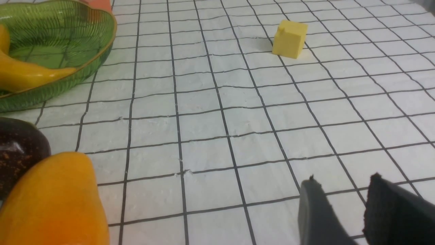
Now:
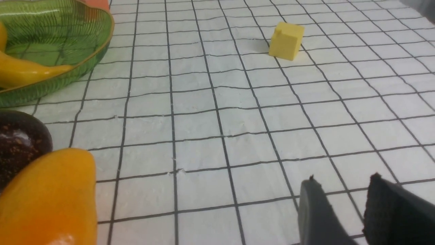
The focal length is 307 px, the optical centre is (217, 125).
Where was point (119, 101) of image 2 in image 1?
[123, 103]
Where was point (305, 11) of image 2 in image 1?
[308, 8]
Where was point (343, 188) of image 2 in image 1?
[352, 187]
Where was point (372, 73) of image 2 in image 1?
[378, 70]
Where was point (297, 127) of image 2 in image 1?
[303, 126]
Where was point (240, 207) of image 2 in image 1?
[248, 207]
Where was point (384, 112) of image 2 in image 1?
[391, 109]
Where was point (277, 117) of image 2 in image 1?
[282, 116]
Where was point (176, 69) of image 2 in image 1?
[180, 69]
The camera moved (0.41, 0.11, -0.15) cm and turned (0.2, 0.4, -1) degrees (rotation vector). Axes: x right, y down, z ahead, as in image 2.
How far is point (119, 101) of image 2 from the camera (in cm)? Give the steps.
Same point in image 1: (123, 103)
Lens distortion: small
Without the rotation = (123, 103) rotated by (-0.2, -0.4, 1) degrees = (121, 102)
Disparity in x = 121 - 119 = 2 px, too small to triangulate
Depth ≈ 35.6 cm
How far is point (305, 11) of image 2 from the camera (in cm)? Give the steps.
Same point in image 1: (308, 8)
Lens distortion: small
Without the rotation = (308, 8) rotated by (-0.2, -0.4, 1) degrees = (308, 11)
Disparity in x = 308 - 305 = 3 px, too small to triangulate
Depth ≈ 56.0 cm
